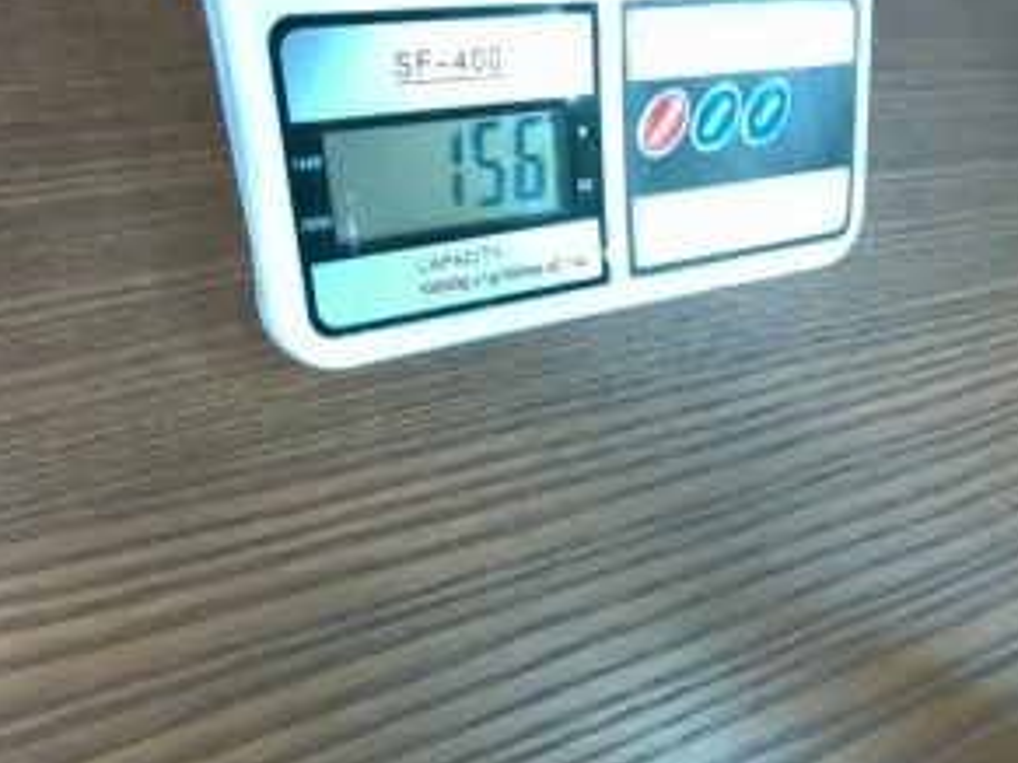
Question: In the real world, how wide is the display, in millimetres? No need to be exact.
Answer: 19 mm wide.

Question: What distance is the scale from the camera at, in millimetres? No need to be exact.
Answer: Depth: 219 mm.

